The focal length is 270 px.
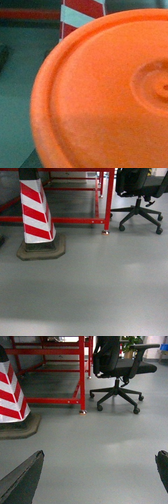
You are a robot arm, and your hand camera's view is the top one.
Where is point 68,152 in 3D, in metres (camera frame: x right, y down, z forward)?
(-0.003, 0.016, 0.064)

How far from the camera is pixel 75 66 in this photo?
6.8 cm

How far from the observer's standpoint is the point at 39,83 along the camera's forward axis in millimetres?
68

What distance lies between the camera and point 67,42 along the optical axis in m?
0.068

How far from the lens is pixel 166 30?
68mm

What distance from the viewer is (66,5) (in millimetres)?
950

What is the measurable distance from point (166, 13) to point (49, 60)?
0.033 m

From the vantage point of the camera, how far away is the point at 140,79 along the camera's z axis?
0.223 feet

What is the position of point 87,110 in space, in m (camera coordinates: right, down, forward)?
(0.001, 0.006, 0.067)

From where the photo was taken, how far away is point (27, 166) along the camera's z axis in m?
0.077

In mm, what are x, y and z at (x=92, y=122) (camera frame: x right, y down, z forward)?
(2, 9, 66)

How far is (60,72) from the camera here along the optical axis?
0.221 feet

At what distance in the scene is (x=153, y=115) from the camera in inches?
2.57
